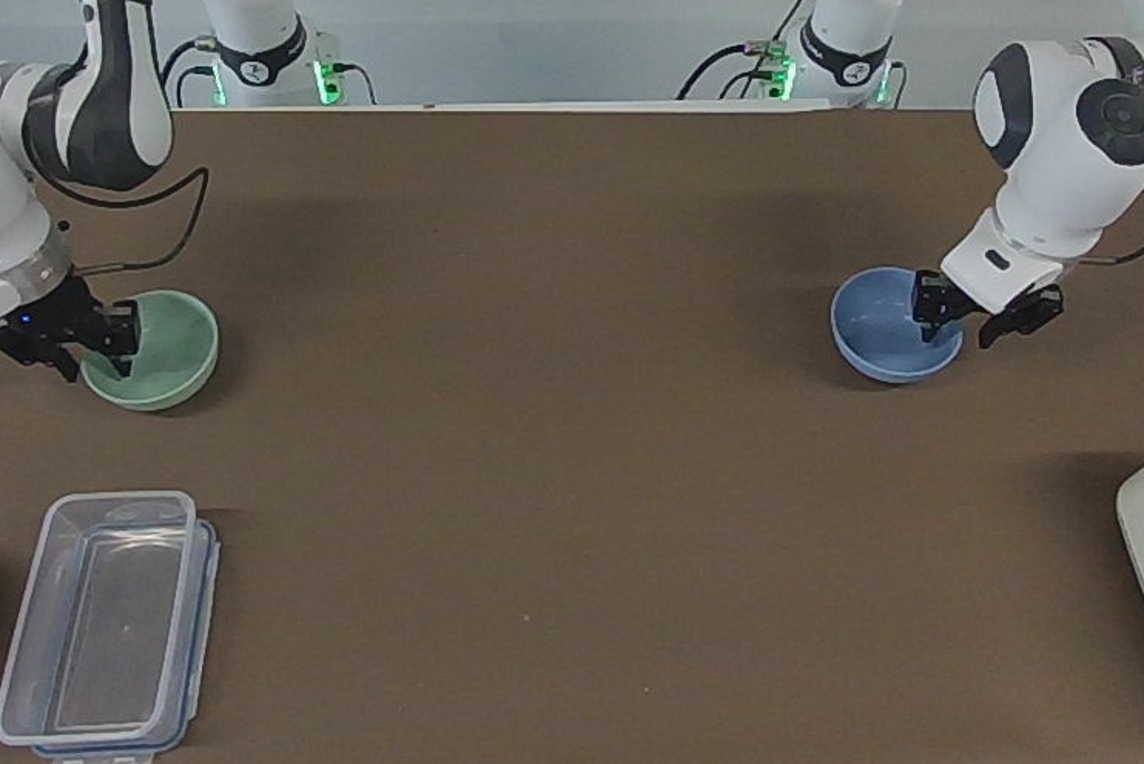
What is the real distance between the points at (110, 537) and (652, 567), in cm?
51.6
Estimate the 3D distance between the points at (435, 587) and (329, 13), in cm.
132.0
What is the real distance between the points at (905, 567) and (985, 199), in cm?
50.4
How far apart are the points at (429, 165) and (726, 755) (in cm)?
74.0
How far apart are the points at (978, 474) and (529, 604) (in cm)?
46.9
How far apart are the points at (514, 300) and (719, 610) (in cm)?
39.9
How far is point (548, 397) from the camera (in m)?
1.00
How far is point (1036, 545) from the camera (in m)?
0.91
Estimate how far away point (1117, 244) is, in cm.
113.7
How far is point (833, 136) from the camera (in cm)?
122.5
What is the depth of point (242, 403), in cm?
99.0
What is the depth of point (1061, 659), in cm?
85.3
